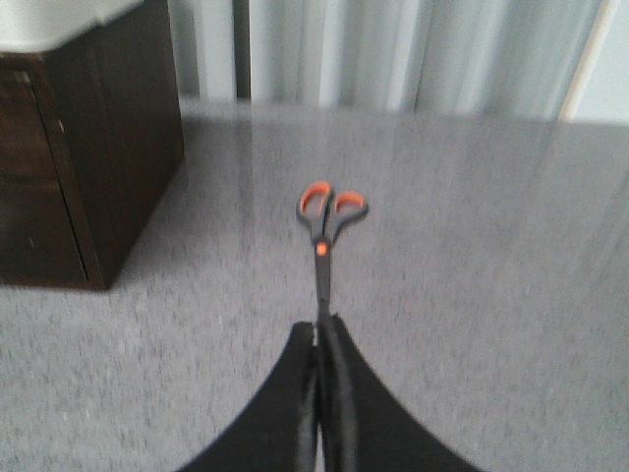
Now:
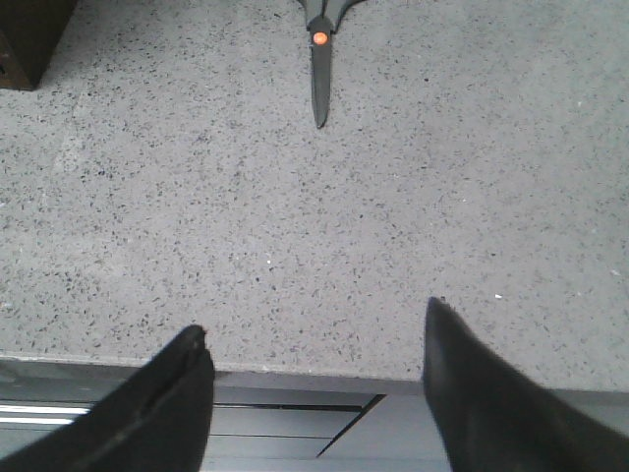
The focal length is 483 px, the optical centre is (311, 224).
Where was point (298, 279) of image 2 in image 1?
hidden
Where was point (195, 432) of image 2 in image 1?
on the gripper
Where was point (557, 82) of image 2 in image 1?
[507, 276]
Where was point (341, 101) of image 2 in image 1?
[339, 294]
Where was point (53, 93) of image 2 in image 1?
[121, 295]
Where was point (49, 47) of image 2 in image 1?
[122, 262]
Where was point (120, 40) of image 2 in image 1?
[173, 255]
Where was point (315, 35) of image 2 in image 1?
[318, 248]
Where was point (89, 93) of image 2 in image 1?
[148, 294]
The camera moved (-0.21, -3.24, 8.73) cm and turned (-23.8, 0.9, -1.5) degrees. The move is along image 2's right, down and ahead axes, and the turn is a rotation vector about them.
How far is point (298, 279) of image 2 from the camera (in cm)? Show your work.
Same point in image 1: hidden, so can't triangulate
Depth ≈ 26.6 cm
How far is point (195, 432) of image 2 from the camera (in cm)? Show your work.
Same point in image 1: it moves with the camera, so can't triangulate
Depth ≈ 10.2 cm
